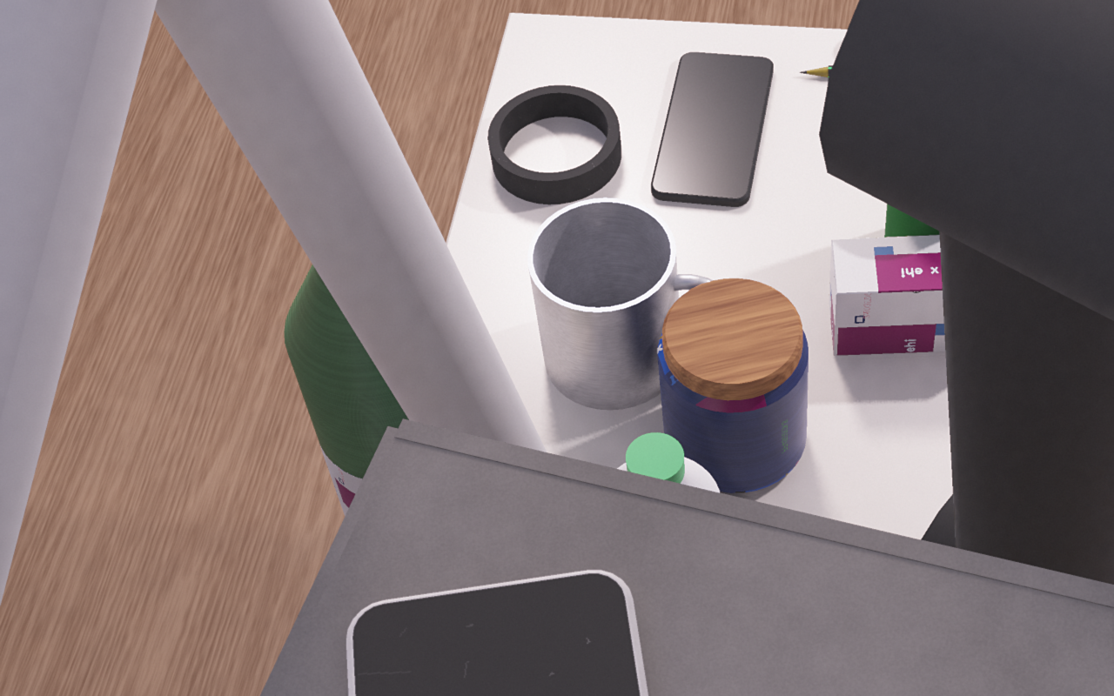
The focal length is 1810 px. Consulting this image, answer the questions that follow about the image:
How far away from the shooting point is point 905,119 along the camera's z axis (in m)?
0.513

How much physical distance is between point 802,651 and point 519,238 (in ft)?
2.565

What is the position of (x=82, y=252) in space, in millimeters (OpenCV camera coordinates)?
(-124, -25, 474)

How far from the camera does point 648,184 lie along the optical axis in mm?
1248

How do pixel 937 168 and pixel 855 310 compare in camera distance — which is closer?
pixel 937 168

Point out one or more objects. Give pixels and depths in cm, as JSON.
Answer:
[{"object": "mug", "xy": [601, 274], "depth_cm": 116.4}]

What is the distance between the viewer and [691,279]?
1081 mm

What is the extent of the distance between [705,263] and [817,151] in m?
0.125

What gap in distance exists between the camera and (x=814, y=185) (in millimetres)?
1233

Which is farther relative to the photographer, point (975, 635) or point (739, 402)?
point (739, 402)

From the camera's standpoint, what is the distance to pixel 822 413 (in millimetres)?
1118

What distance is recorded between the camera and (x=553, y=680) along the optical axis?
1.508 feet

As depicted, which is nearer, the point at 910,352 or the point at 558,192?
the point at 910,352

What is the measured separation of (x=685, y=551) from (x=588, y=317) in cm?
57.9

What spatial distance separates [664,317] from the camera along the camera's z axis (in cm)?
108.9

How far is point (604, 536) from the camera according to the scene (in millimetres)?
494

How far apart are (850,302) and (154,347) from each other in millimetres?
1208

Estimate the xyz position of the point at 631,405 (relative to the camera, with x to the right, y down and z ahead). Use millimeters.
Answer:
(47, 36, 1134)
